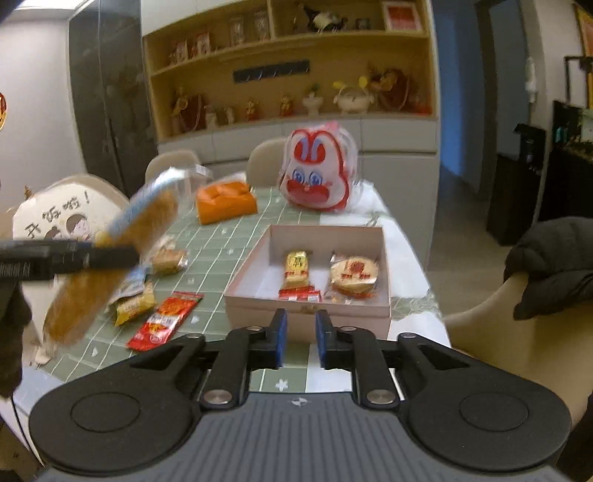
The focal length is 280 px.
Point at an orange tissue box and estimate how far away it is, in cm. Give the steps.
Position in the image: (231, 200)
Endpoints: (196, 207), (252, 194)
Apparent span = √((252 − 196)² + (207 − 194)²) = 57 px
Physical span ≈ 14.9 cm
Depth = focal length × physical span ÷ apparent span = 280 × 14.9 ÷ 57 = 73.2 cm
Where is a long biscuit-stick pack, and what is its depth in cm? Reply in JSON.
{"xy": [85, 293], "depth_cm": 14.6}
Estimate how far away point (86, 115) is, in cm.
149.9
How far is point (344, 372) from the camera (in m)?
0.291
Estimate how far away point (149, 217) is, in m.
0.179
